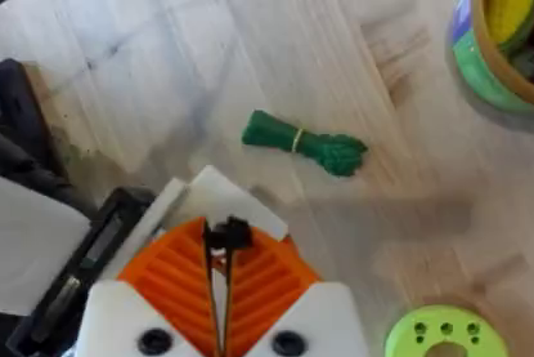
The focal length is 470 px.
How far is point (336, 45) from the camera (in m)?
0.407
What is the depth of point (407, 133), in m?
0.396
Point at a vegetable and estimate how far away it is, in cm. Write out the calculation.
Location: (303, 139)
Opposite edges: (249, 122), (361, 162)
Size in pixels = sqrt((361 - 249)**2 + (162 - 122)**2) = 119 px
True size ~ 9.8 cm
Depth = focal length * true size / size in pixels = 470 * 9.8 / 119 = 38.7 cm
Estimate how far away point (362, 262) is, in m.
0.402
